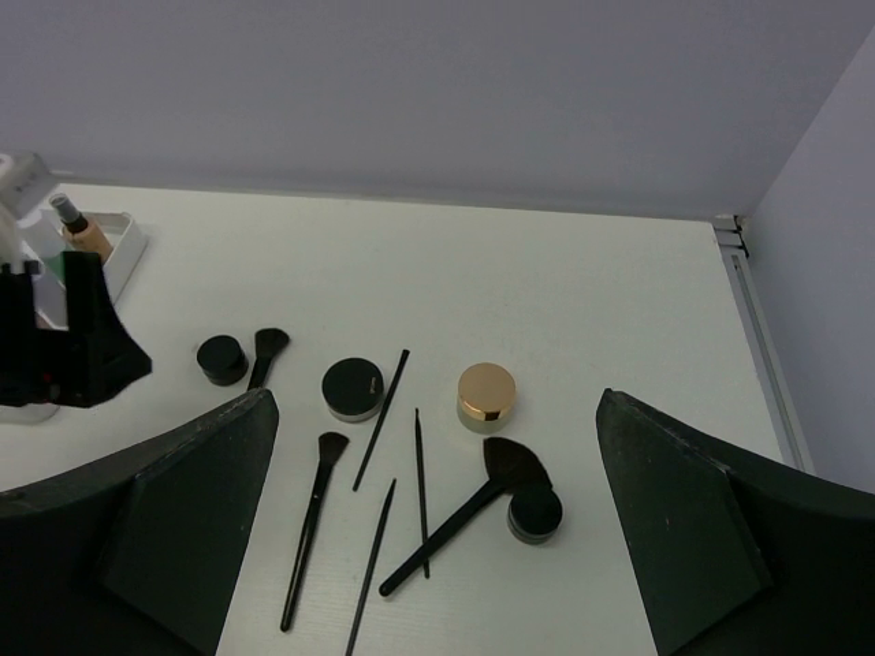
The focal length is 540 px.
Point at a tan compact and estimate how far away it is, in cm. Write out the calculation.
Pixel: (487, 388)
Opposite edges: (485, 433), (488, 362)
Apparent size = √((488 − 485)² + (433 − 362)²) = 71 px
Actual size ≈ 7.0 cm
Depth = focal length × actual size ÷ apparent size = 540 × 7.0 ÷ 71 = 53.2 cm
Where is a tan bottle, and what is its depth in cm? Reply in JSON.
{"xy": [84, 233], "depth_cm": 61.6}
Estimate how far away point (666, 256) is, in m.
0.67
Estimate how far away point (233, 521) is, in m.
0.12
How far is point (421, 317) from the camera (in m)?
0.62
